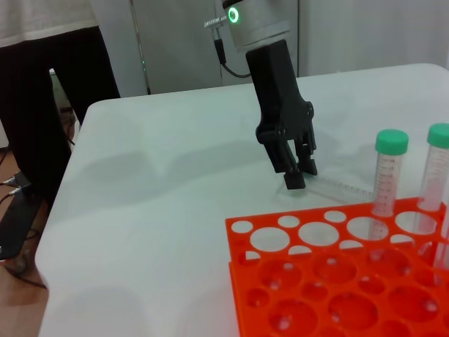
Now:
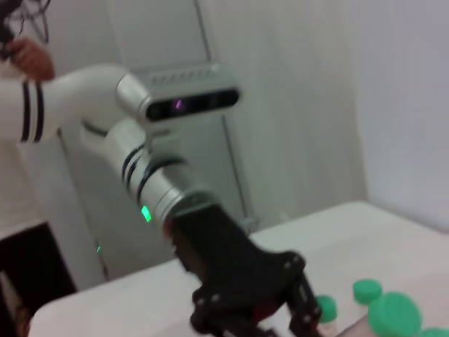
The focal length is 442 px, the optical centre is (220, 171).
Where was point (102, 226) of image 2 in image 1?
[151, 44]
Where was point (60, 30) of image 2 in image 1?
out of view
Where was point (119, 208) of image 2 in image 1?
[170, 28]
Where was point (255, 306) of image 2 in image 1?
moved
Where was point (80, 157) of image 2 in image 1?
out of view
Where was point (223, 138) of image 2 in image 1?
out of view
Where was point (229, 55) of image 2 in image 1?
out of view
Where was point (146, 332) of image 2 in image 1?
[190, 143]
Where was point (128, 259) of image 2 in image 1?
[172, 83]
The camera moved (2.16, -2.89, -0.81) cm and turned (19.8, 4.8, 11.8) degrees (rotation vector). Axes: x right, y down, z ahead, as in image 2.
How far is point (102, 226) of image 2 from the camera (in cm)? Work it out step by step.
In image 1: (151, 44)
Lens distortion: small
Without the rotation = (151, 44) rotated by (-19.8, -4.8, -11.8) degrees = (106, 219)
Shift in y = 219 - 226 = -7 px, too small to triangulate
Estimated depth: about 185.3 cm
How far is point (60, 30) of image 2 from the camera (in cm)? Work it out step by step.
In image 1: out of view, so can't triangulate
Estimated depth: about 165.1 cm
